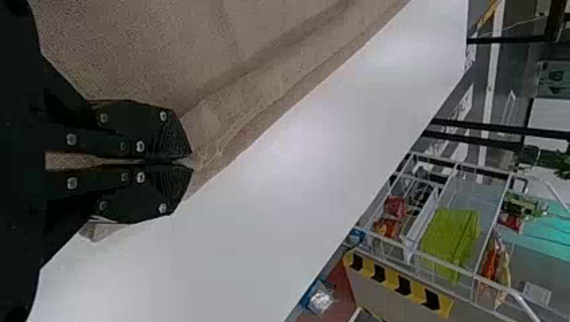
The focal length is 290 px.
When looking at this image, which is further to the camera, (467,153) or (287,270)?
(467,153)

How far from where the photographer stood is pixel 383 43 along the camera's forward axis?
0.510 m

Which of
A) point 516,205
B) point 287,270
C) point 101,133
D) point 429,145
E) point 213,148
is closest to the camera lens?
point 101,133

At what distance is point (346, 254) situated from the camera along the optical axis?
234.6 centimetres

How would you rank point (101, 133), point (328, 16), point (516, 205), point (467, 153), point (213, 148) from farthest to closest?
point (467, 153)
point (516, 205)
point (328, 16)
point (213, 148)
point (101, 133)

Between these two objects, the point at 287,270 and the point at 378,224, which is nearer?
the point at 287,270

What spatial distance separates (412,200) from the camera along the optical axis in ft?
8.041

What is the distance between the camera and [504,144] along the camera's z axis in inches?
83.19

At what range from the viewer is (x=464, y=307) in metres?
1.802

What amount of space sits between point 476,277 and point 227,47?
1.454m

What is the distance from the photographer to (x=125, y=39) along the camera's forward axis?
0.215 meters

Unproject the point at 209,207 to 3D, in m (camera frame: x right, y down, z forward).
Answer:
(-0.087, 0.052, 0.316)

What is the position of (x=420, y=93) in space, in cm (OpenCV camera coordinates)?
(30.5, -15.6, 67.8)

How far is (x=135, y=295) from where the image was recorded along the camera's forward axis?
275 mm

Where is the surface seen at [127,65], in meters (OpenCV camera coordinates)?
(-0.123, -0.072, 0.219)

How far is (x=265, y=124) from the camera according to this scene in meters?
0.310

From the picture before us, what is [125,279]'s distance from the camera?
0.265m

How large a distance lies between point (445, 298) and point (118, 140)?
2210 mm

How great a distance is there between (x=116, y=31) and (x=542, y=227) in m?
2.570

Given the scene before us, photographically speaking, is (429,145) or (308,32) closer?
(308,32)

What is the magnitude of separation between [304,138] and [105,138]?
0.290 m

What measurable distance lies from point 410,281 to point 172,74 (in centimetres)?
219.2

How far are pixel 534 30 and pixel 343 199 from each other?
6365 mm
